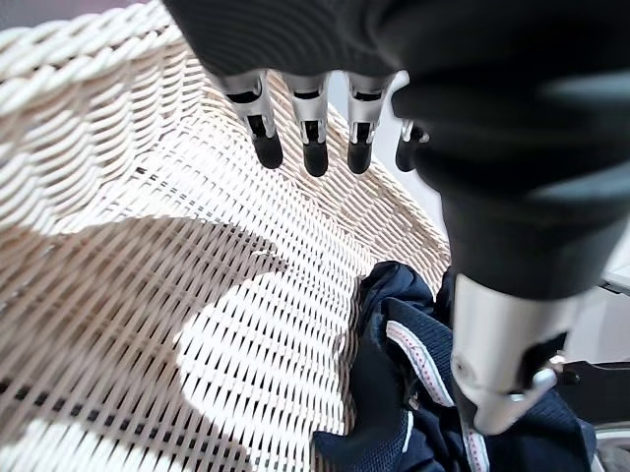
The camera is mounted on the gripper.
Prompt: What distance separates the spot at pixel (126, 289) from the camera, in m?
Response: 0.129 m

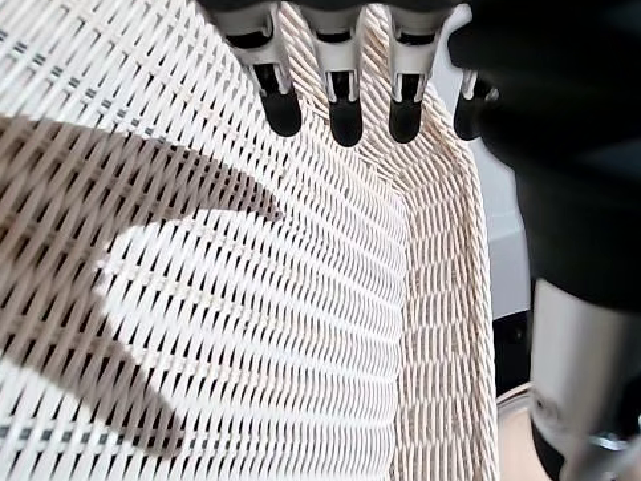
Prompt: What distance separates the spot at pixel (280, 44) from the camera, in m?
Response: 0.112 m

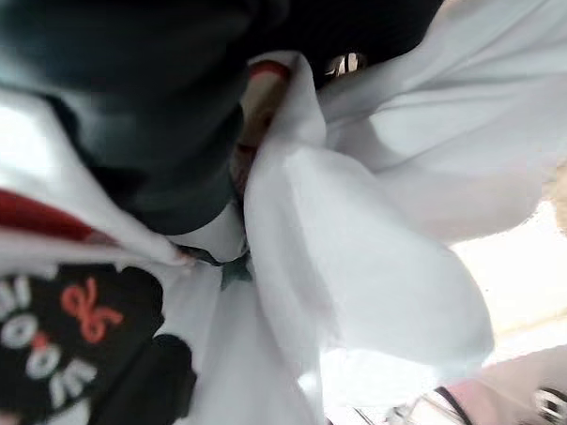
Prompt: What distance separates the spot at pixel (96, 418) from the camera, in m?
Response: 0.076 m

